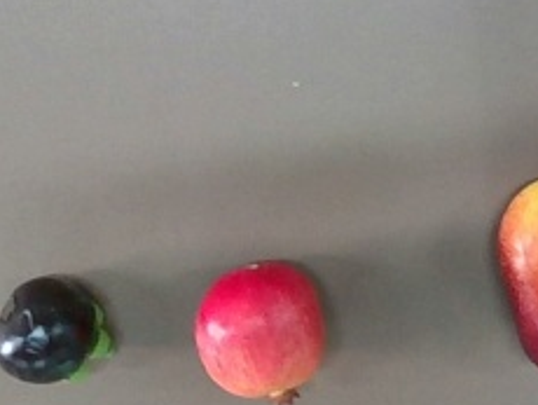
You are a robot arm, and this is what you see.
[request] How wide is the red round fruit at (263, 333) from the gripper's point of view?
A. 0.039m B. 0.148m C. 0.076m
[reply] C.
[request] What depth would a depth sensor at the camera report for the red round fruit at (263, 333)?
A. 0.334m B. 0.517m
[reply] B.
